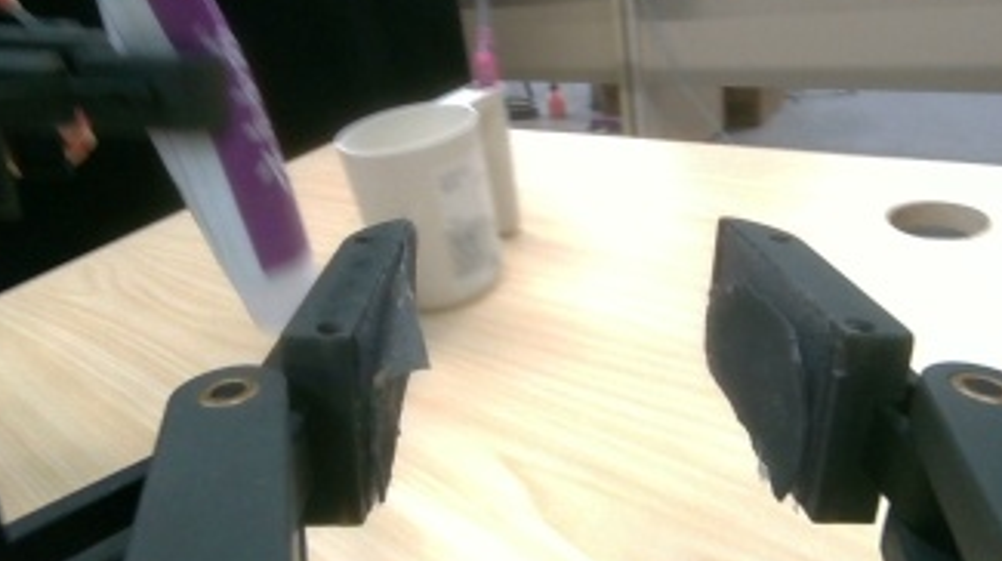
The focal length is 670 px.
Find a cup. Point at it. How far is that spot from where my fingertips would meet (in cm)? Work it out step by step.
Where the fingertips would meet: at (557, 264), depth ≈ 11.2 cm
Cup: at (393, 186), depth ≈ 33.5 cm
Forward = object depth − fingertip depth = 33.5 − 11.2 = 22.3 cm
Right of the fingertips ≈ -6.4 cm
Down from the fingertips ≈ -2.6 cm
Distance = √(forward² + right² + down²) = √(22.3² + (-6.4)² + (-2.6)²) = 23.3 cm
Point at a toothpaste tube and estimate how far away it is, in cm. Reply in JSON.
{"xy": [161, 16], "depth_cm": 19.6}
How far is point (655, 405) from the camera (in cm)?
27.7
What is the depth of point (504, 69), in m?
2.028
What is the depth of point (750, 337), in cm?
9.0
